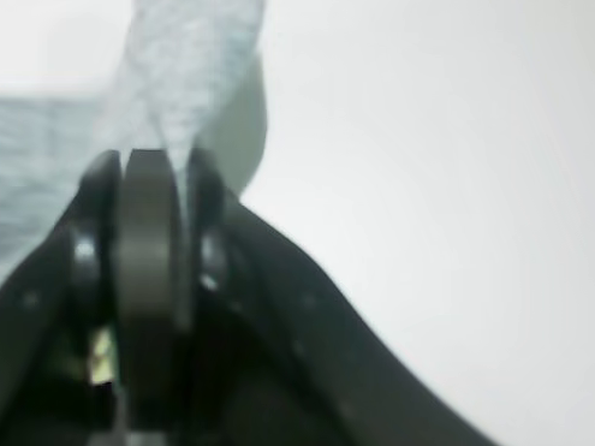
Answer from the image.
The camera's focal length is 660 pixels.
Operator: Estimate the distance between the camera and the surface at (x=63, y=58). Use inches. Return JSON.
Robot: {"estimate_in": 6.3}
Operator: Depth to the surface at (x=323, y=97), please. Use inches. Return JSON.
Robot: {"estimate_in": 6.4}
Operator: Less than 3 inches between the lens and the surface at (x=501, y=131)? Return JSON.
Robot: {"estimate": false}
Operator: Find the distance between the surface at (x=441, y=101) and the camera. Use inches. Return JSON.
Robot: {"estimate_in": 6.5}
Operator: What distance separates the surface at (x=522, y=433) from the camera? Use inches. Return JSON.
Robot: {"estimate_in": 6.0}
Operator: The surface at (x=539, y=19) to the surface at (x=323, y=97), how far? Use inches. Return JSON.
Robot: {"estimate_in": 2.2}
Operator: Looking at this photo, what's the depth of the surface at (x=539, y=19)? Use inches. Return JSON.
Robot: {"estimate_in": 6.6}
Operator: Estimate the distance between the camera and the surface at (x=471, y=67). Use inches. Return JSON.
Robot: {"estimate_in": 6.5}
